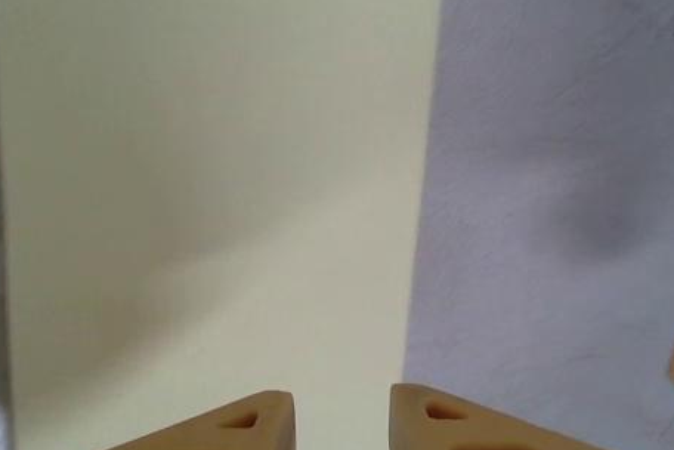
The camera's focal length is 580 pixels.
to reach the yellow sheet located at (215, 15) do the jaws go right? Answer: no
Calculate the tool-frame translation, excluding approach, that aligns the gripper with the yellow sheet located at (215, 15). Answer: left: 2.3 centimetres, up: 5.6 centimetres
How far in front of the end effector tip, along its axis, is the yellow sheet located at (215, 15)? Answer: around 4.0 centimetres
